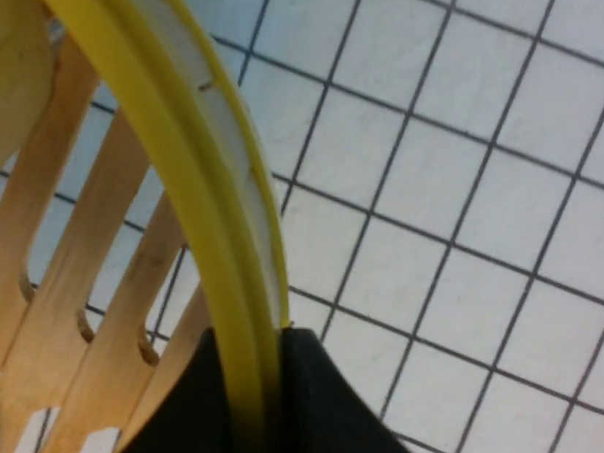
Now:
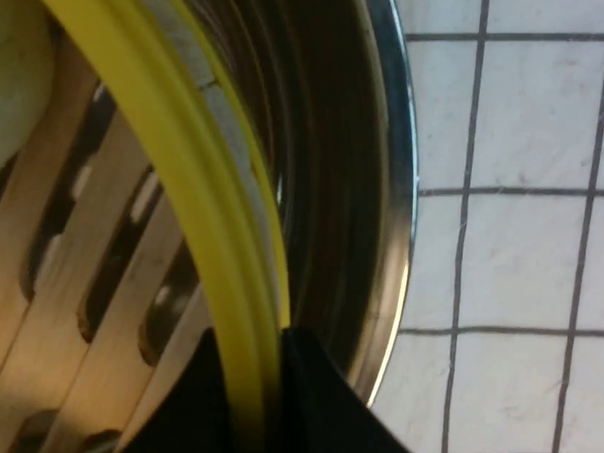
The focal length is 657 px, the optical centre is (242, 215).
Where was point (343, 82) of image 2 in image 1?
out of view
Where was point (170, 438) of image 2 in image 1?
on the gripper
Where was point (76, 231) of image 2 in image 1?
moved
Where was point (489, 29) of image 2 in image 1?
out of view
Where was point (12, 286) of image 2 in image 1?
moved
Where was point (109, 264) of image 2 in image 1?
moved
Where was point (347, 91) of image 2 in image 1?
out of view
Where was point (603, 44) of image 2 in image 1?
out of view
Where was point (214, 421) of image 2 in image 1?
on the gripper
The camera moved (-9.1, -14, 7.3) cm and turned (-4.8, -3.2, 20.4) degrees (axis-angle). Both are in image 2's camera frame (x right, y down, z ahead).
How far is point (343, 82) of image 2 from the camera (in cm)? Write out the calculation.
Same point in image 1: out of view, so can't triangulate
Depth ≈ 15.3 cm
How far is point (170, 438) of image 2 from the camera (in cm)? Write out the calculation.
Same point in image 1: it moves with the camera, so can't triangulate
Depth ≈ 8.0 cm
